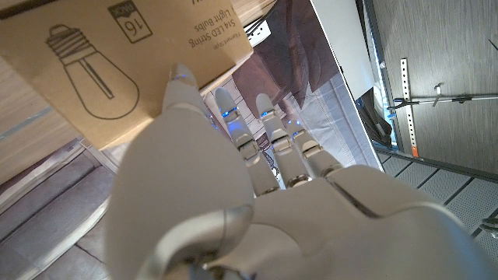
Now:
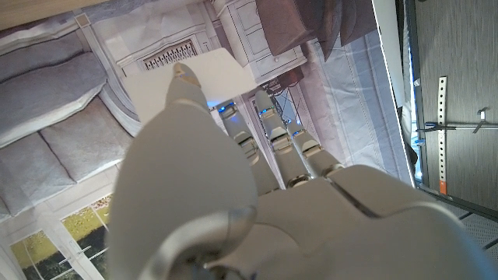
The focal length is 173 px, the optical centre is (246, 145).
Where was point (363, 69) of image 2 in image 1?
[333, 105]
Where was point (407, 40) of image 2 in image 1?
[369, 27]
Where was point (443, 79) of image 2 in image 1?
[404, 61]
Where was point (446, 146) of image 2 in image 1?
[413, 118]
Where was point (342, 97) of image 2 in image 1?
[320, 133]
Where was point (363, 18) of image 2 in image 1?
[326, 65]
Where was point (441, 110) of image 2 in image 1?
[405, 87]
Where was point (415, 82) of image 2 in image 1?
[380, 64]
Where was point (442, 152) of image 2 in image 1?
[410, 122]
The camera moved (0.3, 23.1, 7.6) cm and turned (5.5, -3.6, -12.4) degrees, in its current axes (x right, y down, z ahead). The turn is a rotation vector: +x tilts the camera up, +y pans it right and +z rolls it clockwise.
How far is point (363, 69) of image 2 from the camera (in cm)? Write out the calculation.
Match in image 1: (333, 105)
Lens distortion: small, but non-square pixels can throw off triangulation
Depth by eye ~ 56.9 cm
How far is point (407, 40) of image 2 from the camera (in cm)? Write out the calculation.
Match in image 1: (369, 27)
Lens distortion: small, but non-square pixels can throw off triangulation
Depth by eye ~ 130.0 cm
